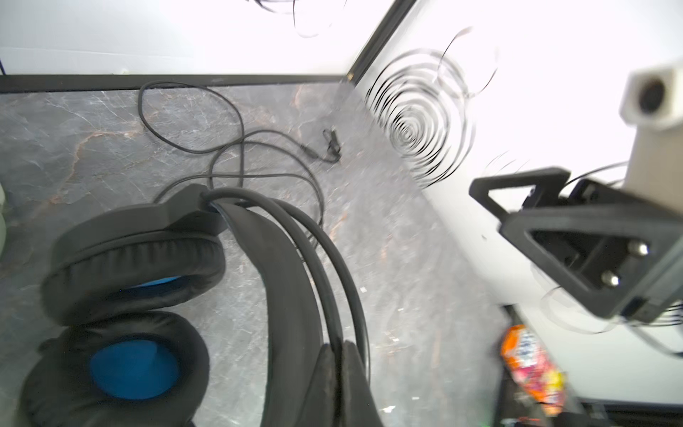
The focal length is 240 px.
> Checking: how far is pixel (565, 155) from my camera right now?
46.9 cm
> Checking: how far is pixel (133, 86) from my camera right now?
31.9 cm
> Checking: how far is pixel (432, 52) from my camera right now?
55.0 cm
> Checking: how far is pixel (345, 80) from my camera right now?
62.5 cm
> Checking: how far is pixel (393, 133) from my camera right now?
67.5 cm
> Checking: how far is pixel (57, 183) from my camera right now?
22.9 cm
